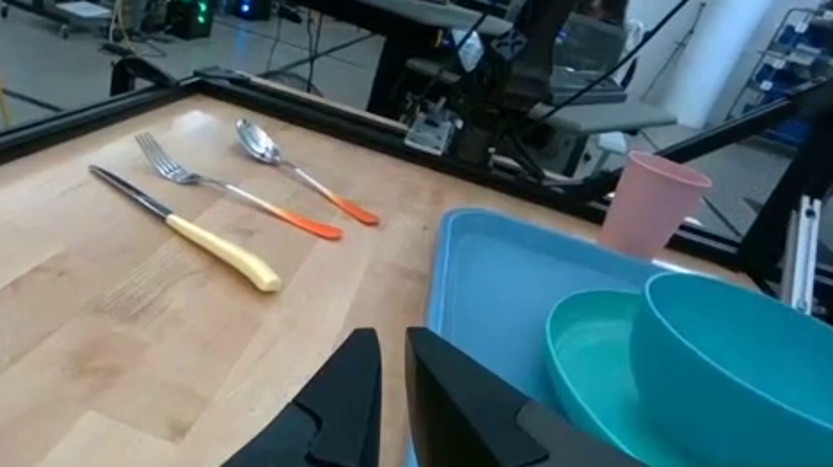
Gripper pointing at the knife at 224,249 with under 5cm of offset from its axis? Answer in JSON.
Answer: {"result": false}
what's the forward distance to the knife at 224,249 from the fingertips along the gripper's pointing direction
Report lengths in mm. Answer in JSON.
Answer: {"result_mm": 309}
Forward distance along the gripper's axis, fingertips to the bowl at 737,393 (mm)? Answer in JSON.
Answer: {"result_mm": 162}
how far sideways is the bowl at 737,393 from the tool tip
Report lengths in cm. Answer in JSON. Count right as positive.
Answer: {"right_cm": 20.5}
